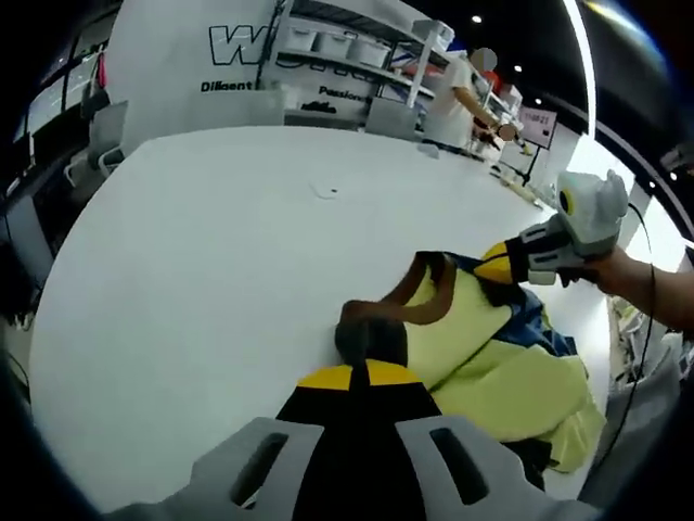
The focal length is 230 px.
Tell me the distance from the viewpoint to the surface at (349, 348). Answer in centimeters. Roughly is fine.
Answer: about 13 centimeters
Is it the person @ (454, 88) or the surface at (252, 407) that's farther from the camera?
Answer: the person @ (454, 88)
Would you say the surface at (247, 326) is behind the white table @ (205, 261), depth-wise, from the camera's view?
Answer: no
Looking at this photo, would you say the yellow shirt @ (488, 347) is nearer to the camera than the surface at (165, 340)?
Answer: no
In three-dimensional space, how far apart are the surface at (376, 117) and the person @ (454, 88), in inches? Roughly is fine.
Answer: about 37 inches
